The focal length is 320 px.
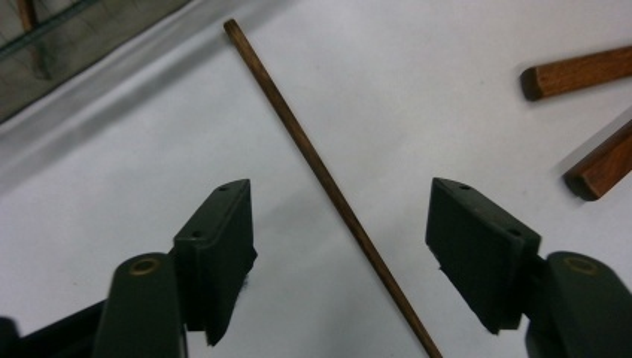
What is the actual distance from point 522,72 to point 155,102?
0.17m

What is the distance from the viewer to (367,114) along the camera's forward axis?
5.90 inches

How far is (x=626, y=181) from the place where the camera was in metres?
0.16

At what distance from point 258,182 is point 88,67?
0.283ft

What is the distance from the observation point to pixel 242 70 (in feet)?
0.48

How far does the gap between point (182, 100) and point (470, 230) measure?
12.5cm

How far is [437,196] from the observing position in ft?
0.32

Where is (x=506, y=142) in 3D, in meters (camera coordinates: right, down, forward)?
(0.091, -0.018, 0.155)

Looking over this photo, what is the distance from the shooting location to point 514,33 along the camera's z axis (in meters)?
0.16

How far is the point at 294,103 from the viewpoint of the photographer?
0.483 ft

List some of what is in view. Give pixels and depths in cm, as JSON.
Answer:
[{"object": "stick", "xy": [328, 185], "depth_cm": 14.7}]

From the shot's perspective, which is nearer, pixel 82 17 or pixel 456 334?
pixel 82 17

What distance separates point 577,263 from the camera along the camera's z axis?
2.57 inches

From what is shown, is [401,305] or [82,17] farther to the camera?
[401,305]

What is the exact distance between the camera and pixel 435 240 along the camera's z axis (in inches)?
3.92

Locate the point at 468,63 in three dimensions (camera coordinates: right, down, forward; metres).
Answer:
(0.073, -0.056, 0.155)

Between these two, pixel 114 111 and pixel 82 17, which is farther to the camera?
pixel 114 111

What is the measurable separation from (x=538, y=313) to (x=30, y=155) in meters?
0.18
